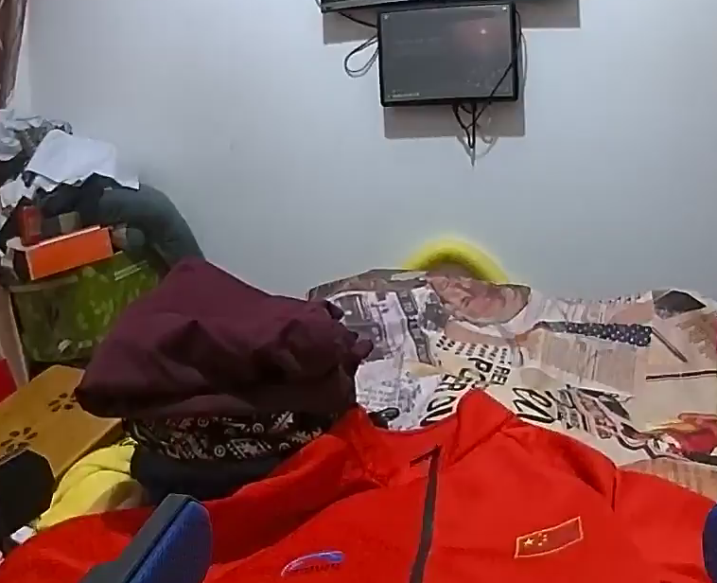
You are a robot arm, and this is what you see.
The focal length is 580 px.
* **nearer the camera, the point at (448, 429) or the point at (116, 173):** The point at (448, 429).
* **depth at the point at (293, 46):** 1.60 m.
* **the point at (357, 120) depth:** 1.61 m.
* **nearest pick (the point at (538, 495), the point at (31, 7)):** The point at (538, 495).
